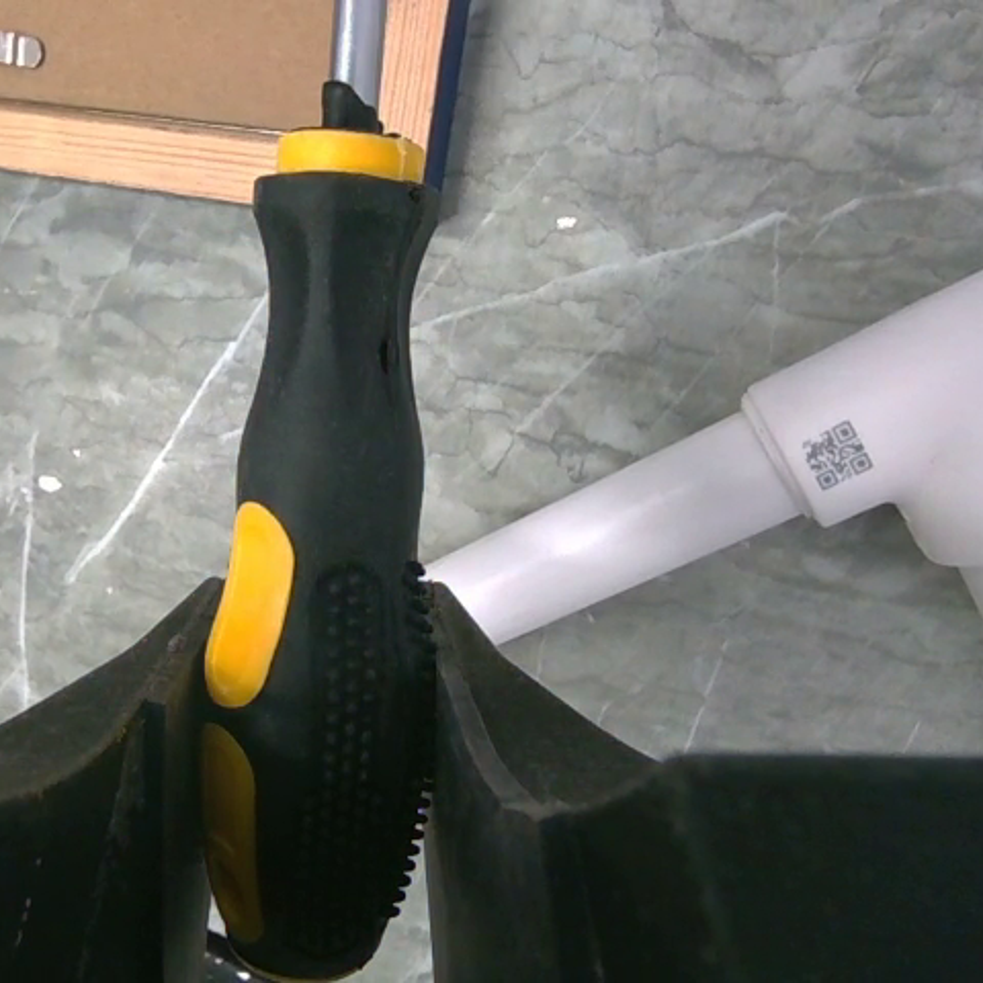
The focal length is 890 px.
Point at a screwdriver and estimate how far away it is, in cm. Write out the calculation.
Position in the image: (316, 732)
Endpoints: (236, 489), (420, 491)
Span in pixels = sqrt((420 - 236)**2 + (491 - 489)**2) = 184 px
Actual span ~ 2.2 cm
Depth = focal length * actual span / span in pixels = 890 * 2.2 / 184 = 10.6 cm
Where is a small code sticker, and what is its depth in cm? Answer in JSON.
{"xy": [834, 455], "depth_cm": 17.1}
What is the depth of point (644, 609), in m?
0.225
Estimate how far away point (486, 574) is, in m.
0.211
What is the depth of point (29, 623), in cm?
29.5
